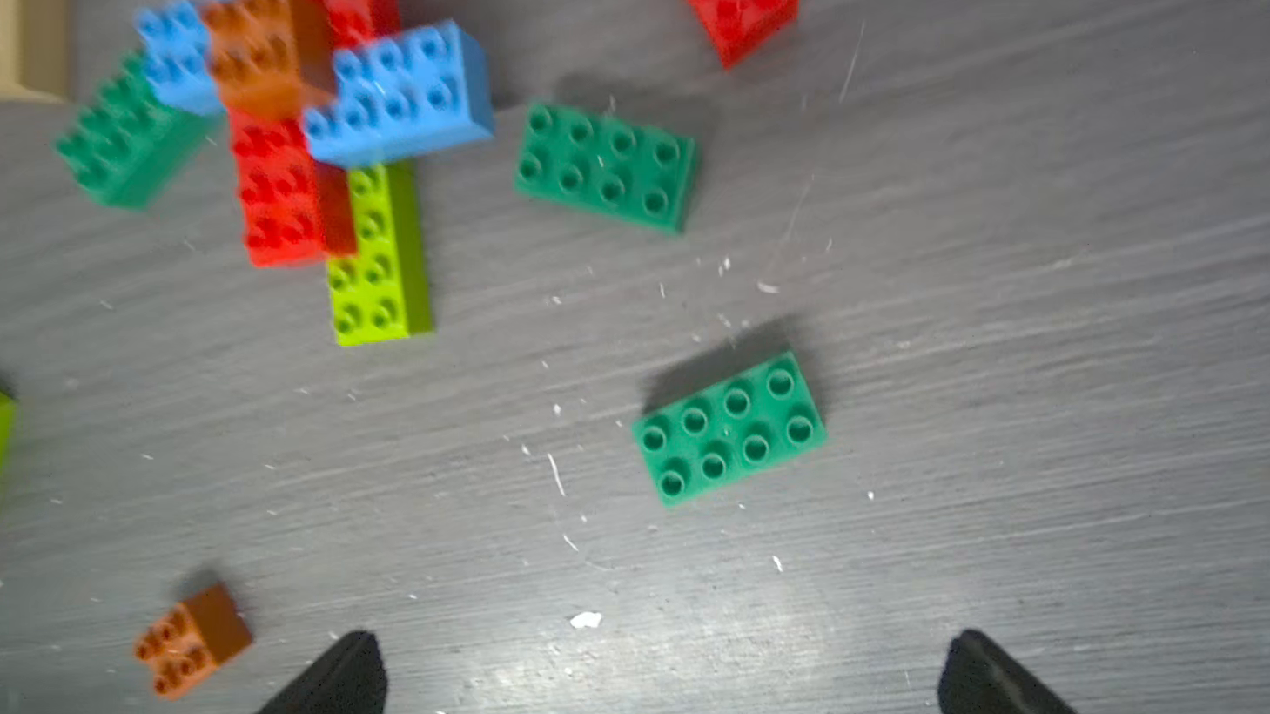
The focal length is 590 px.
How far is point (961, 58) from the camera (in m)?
0.198
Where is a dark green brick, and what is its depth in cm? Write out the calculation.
Position in the image: (729, 428)
Endpoints: (647, 467), (811, 394)
Span in the image = sqrt((811 - 647)^2 + (467 - 394)^2) = 180 px
Actual span ≈ 6.3 cm
Depth = focal length * actual span / span in the image = 590 * 6.3 / 180 = 20.6 cm
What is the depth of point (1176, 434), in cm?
19.0
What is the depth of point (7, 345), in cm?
29.7
